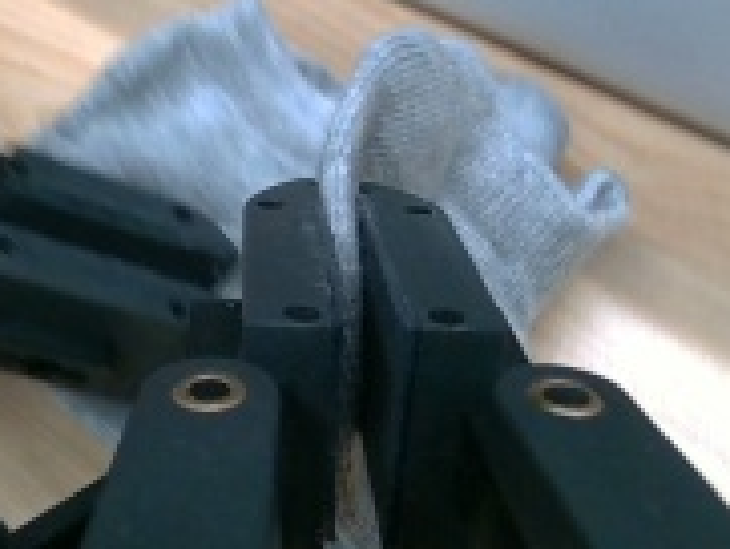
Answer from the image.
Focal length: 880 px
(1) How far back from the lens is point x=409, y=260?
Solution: Approx. 9cm
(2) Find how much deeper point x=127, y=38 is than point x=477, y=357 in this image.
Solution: Approx. 12cm
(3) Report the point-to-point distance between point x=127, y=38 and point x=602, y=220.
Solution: Approx. 12cm
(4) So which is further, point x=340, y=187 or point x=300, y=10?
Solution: Point x=300, y=10
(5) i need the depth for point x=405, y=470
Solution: Approx. 8cm
